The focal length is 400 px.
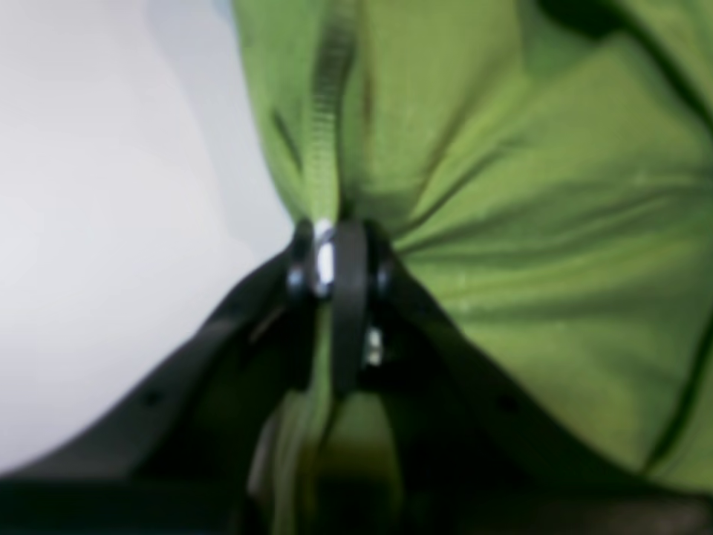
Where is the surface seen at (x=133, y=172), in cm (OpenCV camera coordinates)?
(-6.1, -2.6, 10.7)

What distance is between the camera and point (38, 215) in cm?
9.7

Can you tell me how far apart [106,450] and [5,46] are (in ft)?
0.369

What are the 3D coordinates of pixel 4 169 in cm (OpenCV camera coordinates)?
(-8.9, -2.5, 9.5)

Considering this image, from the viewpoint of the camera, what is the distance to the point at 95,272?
10.0 centimetres

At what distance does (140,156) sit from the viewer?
0.355 ft

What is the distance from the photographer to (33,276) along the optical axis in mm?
95

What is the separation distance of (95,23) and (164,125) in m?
0.033

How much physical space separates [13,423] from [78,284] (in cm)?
3.6

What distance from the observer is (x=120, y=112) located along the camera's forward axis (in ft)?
0.352

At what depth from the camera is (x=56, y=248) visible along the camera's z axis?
0.097 meters

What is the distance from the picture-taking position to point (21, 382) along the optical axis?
91mm

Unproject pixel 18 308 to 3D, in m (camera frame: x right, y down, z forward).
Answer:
(-0.082, 0.010, 0.093)

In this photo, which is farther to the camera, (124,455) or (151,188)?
(151,188)

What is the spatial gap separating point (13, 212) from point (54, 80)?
37 mm

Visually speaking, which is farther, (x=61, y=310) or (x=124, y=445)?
(x=61, y=310)

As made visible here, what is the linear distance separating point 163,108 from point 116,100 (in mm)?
12

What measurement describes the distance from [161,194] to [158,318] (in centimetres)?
3.4

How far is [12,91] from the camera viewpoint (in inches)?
3.87

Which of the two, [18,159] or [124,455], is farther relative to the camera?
[18,159]

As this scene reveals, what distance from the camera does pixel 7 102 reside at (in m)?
0.097
